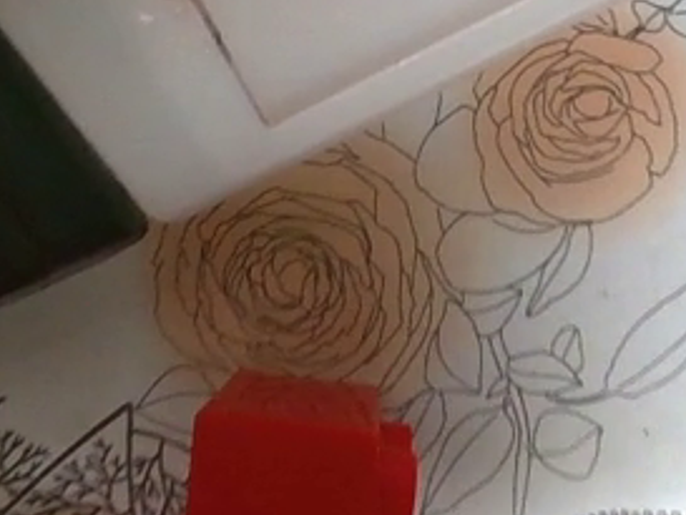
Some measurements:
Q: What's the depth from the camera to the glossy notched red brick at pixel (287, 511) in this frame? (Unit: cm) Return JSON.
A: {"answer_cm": 9.7}
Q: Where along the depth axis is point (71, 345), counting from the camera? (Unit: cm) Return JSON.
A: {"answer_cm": 13.3}
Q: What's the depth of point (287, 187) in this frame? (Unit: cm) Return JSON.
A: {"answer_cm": 13.1}
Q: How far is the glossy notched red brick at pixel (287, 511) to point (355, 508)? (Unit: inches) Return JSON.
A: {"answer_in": 0.3}
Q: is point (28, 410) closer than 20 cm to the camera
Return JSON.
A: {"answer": true}
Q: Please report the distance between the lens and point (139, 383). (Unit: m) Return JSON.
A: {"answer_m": 0.132}
